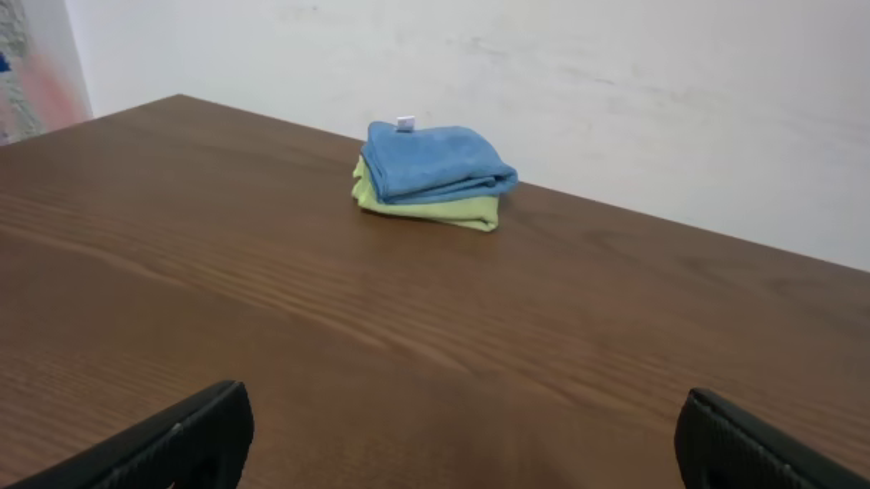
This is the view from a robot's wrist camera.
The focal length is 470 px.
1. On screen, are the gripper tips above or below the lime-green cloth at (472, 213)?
In the picture, the gripper tips are below the lime-green cloth at (472, 213).
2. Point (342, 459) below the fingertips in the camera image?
Yes.
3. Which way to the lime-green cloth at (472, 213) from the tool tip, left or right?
Right, I think.
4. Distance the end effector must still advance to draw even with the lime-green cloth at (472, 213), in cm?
The lime-green cloth at (472, 213): 37.4 cm.
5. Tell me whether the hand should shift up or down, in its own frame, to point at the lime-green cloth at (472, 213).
The gripper should go down.
